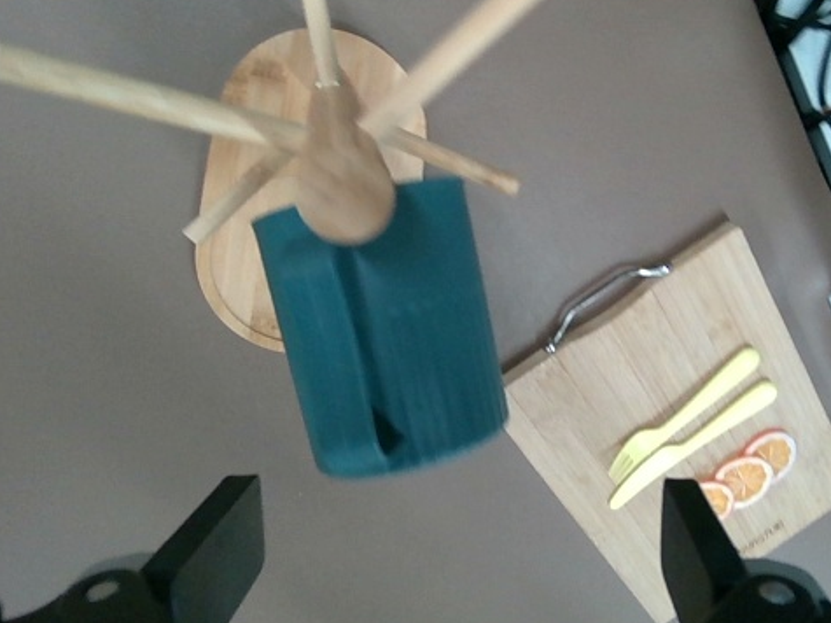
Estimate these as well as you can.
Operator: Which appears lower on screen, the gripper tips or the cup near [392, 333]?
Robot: The gripper tips.
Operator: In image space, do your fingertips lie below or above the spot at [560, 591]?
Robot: Above.
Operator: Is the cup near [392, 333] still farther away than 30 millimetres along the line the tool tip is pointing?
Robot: Yes.
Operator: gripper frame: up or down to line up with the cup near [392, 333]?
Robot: Up.
